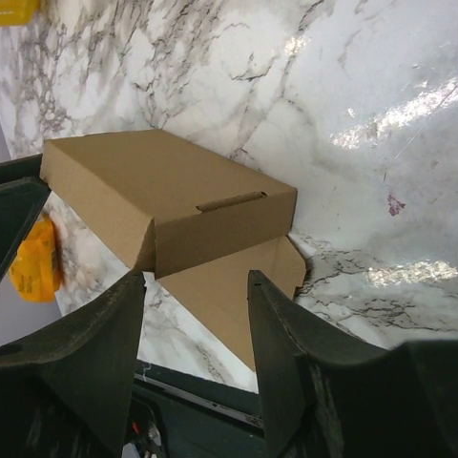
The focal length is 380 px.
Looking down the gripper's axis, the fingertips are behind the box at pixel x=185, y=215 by 1.9 centimetres.
